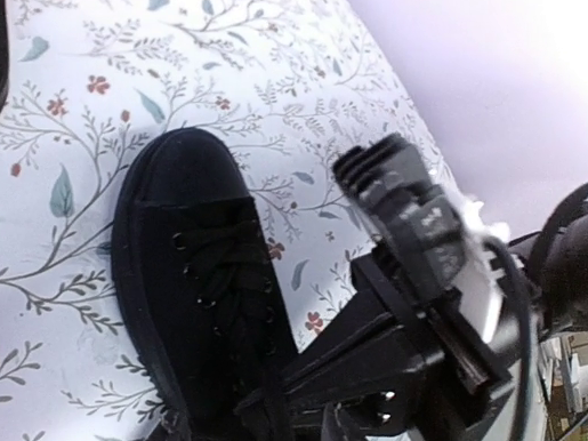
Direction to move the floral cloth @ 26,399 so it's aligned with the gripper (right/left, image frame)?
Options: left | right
right
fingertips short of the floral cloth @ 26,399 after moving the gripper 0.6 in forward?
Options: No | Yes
Yes
